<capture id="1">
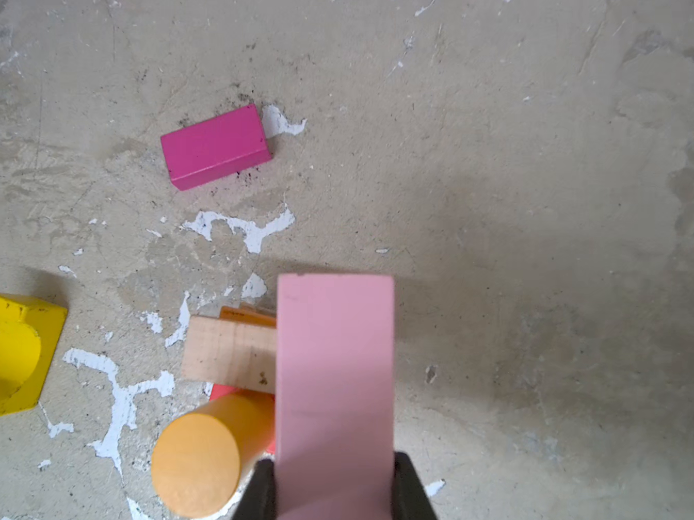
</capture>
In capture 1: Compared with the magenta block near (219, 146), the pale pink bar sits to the right in the photo.
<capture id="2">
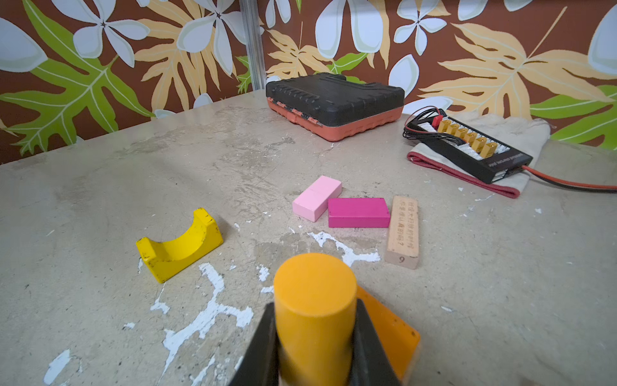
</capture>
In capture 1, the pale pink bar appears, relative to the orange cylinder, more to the right.
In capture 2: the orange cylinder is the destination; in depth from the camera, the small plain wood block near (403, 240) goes closer
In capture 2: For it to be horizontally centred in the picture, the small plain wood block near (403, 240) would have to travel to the left.
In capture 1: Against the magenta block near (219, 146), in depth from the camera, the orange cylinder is closer.
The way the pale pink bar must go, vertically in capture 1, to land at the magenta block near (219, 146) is up.
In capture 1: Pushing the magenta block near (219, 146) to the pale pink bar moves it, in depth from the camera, closer
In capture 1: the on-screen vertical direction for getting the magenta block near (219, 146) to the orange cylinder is down
